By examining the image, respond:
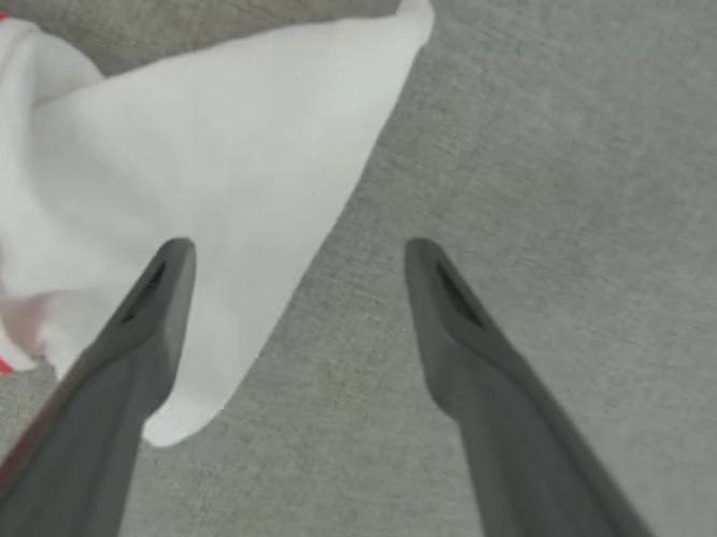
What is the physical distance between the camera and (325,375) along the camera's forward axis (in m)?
0.164

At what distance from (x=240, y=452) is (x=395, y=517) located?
0.220 feet

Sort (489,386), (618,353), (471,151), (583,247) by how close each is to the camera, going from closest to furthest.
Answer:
(489,386)
(471,151)
(583,247)
(618,353)

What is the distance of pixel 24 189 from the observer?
10.7 cm

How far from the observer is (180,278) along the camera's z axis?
0.305 feet

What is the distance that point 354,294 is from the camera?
155 mm

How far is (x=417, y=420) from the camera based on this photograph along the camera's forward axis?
182 millimetres

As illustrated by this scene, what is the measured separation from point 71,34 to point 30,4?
10 mm

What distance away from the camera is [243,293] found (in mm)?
141

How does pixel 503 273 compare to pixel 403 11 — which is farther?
pixel 503 273

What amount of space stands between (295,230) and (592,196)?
0.301 feet

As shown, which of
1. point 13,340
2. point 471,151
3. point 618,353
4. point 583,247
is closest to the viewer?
point 13,340

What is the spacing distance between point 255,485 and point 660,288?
15.1 cm

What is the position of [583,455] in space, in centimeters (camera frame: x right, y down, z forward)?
(2.7, 2.3, 6.9)

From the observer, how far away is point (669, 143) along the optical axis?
167mm

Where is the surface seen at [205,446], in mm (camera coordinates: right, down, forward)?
(-48, 55, 163)

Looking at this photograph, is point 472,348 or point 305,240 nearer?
point 472,348

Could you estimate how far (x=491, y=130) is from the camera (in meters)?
0.147

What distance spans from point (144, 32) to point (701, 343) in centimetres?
21.4

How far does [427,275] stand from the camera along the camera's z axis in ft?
0.317

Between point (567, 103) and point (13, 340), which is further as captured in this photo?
point (567, 103)

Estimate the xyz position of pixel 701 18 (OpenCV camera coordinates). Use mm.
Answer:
(98, -72, 154)

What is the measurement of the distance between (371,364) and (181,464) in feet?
0.222
